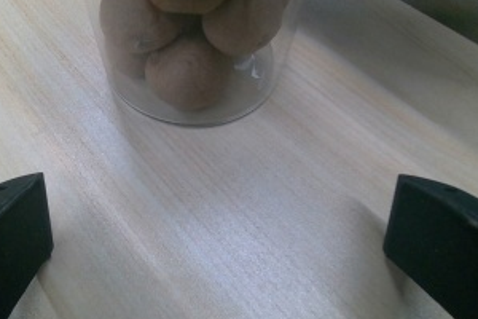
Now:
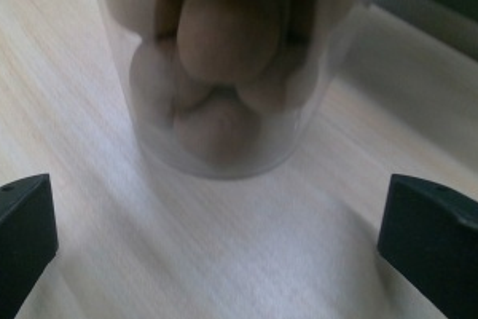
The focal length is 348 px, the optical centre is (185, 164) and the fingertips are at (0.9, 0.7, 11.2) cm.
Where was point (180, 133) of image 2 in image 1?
[151, 77]
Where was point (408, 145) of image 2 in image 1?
[374, 99]
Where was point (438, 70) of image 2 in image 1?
[406, 31]
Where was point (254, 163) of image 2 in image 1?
[224, 110]
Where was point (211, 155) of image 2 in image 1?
[181, 100]
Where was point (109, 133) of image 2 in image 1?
[83, 84]
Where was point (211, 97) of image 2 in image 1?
[179, 37]
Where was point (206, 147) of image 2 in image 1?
[176, 92]
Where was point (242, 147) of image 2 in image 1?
[211, 92]
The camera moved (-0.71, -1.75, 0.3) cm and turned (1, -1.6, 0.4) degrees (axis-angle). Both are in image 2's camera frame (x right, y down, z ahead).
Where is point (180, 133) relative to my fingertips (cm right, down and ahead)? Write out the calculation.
Match in image 1: (151, 77)
Lens distortion: small
Corrected for the turn = (151, 77) rotated by (-1, 1.6, -0.4) degrees = (160, 84)
Disparity in y = 84 − 133 = -49 px
Pixels from centre = 84 − 164 = -80 px
Depth = (focal length × move down − pixels from centre × move ahead) ÷ disparity = (348 × (-1.75) − (-80) × 0.3) ÷ (-49) = (-609 − (-24)) ÷ (-49) = -585 ÷ (-49) = 11.9 cm
Right of the camera = (x − centre x) × depth ÷ focal length = (180 − 185) × 11.9 ÷ 348 = -0.2 cm
Down from the camera = (y − centre y) × depth ÷ focal length = (133 − 164) × 11.9 ÷ 348 = -1.1 cm
Offset = (right, down, depth) − fingertips = (-0.2, -1.1, 11.9) − (0.9, 0.7, 11.2) = (-1.1, -1.8, 0.7) cm
Between the fingers? maybe
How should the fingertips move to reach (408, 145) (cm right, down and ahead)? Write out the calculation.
Match in image 1: (374, 99)
Lens distortion: small
Corrected for the turn = (374, 99) rotated by (-1, 1.6, -0.4) degrees = (386, 103)
Disparity in y = 103 − 145 = -42 px
Pixels from centre = 103 − 164 = -61 px
Depth = (focal length × move down − pixels from centre × move ahead) ÷ disparity = (348 × (-1.75) − (-61) × 0.3) ÷ (-42) = (-609 − (-18.3)) ÷ (-42) = -590.7 ÷ (-42) = 14.1 cm
Right of the camera = (x − centre x) × depth ÷ focal length = (408 − 185) × 14.1 ÷ 348 = 9.0 cm
Down from the camera = (y − centre y) × depth ÷ focal length = (145 − 164) × 14.1 ÷ 348 = -0.8 cm
Offset = (right, down, depth) − fingertips = (9.0, -0.8, 14.1) − (0.9, 0.7, 11.2) = (8.1, -1.5, 2.9) cm
Between the fingers? no
